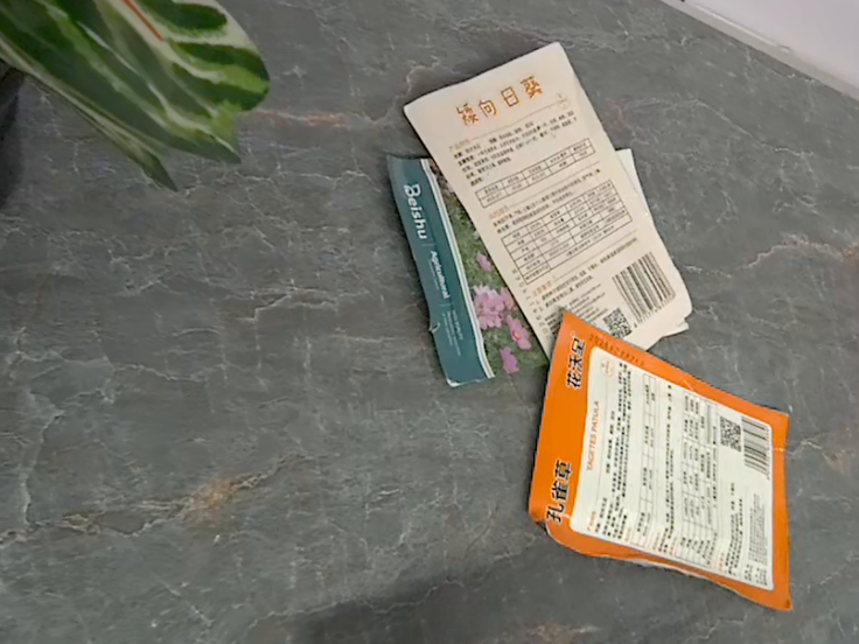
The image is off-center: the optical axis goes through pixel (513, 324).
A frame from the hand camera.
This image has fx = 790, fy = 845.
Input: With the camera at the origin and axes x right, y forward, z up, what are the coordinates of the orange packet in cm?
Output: (6.8, 42.6, -6.6)
